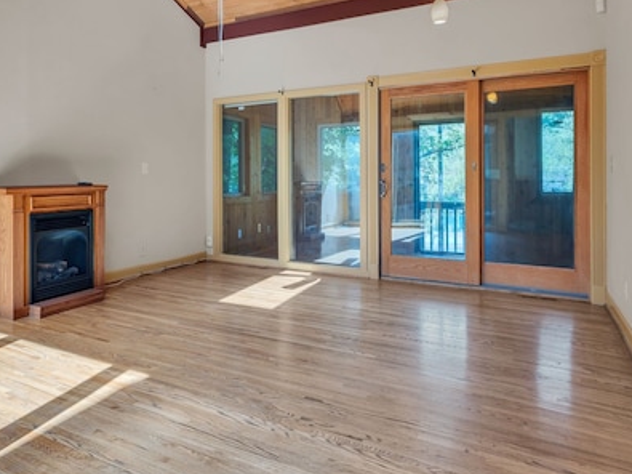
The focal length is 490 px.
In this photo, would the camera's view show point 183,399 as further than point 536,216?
No

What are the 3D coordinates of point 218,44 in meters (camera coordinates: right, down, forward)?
(-1.28, -2.51, 6.12)

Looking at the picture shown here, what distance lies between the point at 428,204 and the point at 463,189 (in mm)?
371

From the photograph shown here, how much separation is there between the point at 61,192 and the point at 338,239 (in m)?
3.08

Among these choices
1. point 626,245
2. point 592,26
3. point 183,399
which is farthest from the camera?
point 592,26

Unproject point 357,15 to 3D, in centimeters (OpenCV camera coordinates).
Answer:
(43, -243, 537)

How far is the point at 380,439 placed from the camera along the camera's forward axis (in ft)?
7.24

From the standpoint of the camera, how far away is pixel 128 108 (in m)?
5.07

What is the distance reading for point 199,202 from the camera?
6303 mm

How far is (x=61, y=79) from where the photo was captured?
4.24m

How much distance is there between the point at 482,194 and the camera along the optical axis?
5.12 metres

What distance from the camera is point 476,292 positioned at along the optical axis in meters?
5.06

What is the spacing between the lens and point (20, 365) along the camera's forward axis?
2.73 metres

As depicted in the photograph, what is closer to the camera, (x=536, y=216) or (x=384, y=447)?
(x=384, y=447)

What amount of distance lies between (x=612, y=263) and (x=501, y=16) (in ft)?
7.90

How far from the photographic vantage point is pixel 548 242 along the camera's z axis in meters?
4.97

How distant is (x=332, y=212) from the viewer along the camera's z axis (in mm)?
5761

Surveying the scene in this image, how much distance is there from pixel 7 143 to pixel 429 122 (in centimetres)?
407

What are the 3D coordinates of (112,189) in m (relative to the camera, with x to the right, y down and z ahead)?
(-2.18, -0.50, 4.95)

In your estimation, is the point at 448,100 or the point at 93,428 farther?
the point at 448,100

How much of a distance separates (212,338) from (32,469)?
1664mm

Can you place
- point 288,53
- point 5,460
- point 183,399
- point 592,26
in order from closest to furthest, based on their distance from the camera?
1. point 5,460
2. point 183,399
3. point 592,26
4. point 288,53

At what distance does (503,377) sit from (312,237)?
3.24 metres
